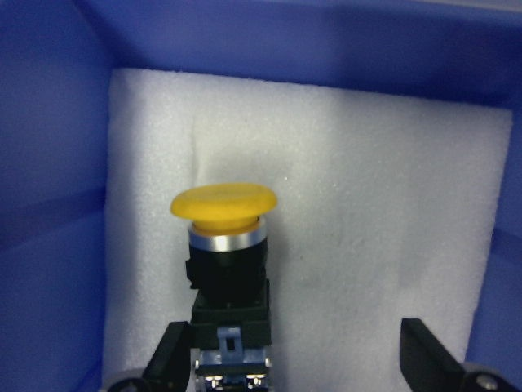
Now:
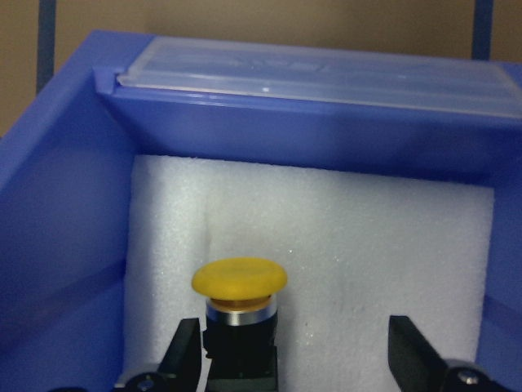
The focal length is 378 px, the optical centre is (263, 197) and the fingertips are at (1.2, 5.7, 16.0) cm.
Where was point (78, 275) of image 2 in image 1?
[48, 196]
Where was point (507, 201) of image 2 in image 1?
out of view
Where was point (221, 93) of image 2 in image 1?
out of view
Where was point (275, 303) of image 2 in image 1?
[265, 228]
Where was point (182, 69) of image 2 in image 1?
out of view
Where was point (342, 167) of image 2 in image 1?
[346, 84]
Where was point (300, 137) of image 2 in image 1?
[299, 43]
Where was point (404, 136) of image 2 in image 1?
[418, 43]
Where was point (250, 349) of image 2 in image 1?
[238, 277]
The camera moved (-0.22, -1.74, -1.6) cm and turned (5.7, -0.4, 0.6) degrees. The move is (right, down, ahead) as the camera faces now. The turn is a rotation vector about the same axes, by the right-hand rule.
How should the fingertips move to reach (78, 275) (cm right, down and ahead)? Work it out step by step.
Same point in image 1: (48, 196)
Lens distortion: small
Corrected for the turn = (48, 196) rotated by (-5.7, 0.4, -0.6) degrees = (51, 236)
Parallax in y = 236 - 275 = -39 px
Pixels from centre = 236 - 197 = 39 px
Depth = (focal length * move down - pixels from centre * move ahead) / parallax = (378 * (-1.74) - 39 * (-1.6)) / (-39) = (-657.72 - (-62.4)) / (-39) = -595.32 / (-39) = 15.3 cm
Right of the camera = (x - centre x) * depth / focal length = (78 - 263) * 15.3 / 378 = -7.5 cm
Down from the camera = (y - centre y) * depth / focal length = (275 - 197) * 15.3 / 378 = 3.2 cm
Offset = (right, down, depth) - fingertips = (-7.5, 3.2, 15.3) - (1.2, 5.7, 16.0) = (-8.7, -2.5, -0.7) cm
Would closing now pinch that exact spot? no
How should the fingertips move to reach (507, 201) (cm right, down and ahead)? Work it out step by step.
Same point in image 1: out of view, so can't triangulate
Depth: about 16.7 cm
Right of the camera = (x - centre x) * depth / focal length = (507 - 263) * 16.7 / 378 = 10.8 cm
Down from the camera = (y - centre y) * depth / focal length = (201 - 197) * 16.7 / 378 = 0.2 cm
Offset = (right, down, depth) - fingertips = (10.8, 0.2, 16.7) - (1.2, 5.7, 16.0) = (9.6, -5.5, 0.7) cm
Would closing now pinch that exact spot? no
